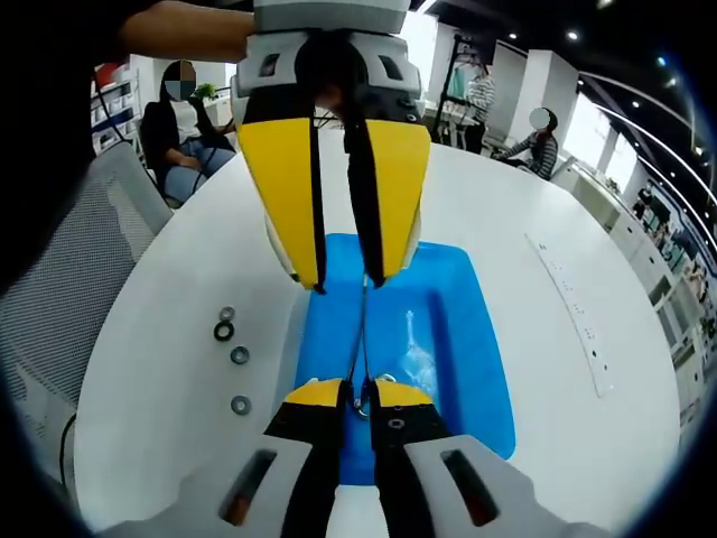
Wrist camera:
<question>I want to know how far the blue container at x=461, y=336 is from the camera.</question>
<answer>Approx. 170 mm</answer>
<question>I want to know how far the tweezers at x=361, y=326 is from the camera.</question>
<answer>Approx. 185 mm</answer>
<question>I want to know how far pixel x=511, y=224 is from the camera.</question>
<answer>Approx. 348 mm</answer>
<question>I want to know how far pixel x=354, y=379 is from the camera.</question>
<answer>Approx. 160 mm</answer>
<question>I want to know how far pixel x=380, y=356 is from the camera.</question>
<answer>Approx. 174 mm</answer>
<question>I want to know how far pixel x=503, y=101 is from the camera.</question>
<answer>Approx. 2626 mm</answer>
